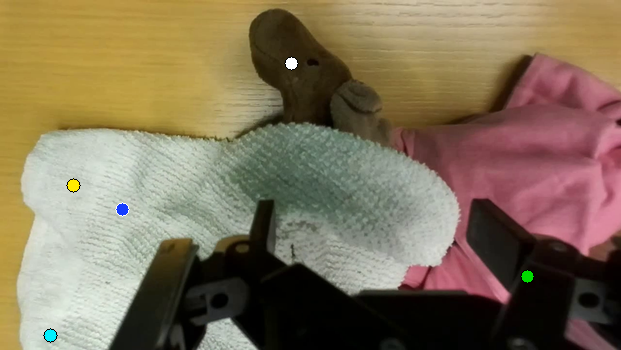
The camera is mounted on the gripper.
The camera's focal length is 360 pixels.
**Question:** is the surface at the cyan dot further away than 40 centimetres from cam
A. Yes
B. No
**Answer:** B

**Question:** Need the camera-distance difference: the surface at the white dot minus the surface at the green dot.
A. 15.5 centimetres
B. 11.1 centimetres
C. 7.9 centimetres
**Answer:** B

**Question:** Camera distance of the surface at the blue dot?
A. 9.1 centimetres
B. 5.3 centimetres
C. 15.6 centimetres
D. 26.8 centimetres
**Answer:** D

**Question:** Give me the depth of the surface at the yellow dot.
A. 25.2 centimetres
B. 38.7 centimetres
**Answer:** A

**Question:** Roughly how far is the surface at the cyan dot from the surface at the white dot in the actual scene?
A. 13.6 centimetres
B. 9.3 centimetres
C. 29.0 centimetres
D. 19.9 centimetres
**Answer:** C

